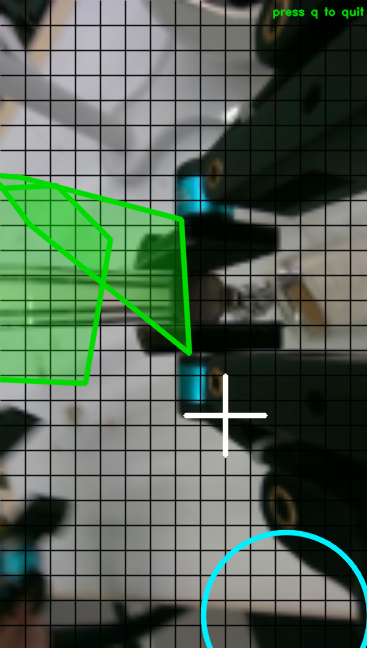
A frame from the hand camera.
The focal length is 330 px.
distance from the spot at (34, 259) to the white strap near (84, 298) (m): 0.31
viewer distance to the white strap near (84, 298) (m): 0.10
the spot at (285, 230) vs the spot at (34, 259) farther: spot at (34, 259)
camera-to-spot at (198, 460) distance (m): 0.24
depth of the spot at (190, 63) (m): 0.21
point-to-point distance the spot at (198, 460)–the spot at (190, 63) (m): 0.27
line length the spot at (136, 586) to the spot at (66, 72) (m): 0.47
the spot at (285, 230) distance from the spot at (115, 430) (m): 0.22
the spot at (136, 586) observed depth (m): 0.28
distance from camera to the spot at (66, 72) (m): 0.32
